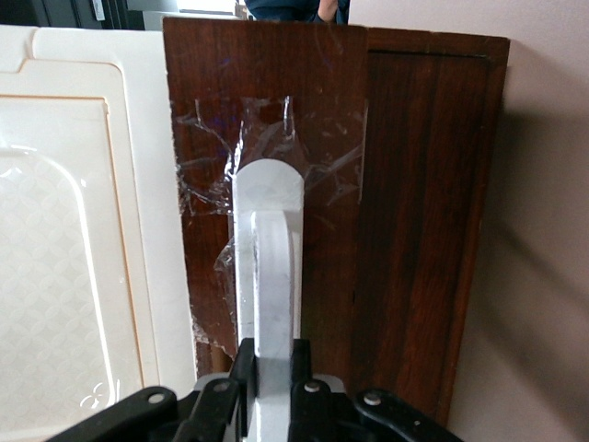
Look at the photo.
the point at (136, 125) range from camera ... 21.2 cm
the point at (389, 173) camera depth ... 23.6 cm
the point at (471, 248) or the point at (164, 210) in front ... the point at (164, 210)
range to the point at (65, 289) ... 23.8 cm
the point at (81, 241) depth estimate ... 22.9 cm
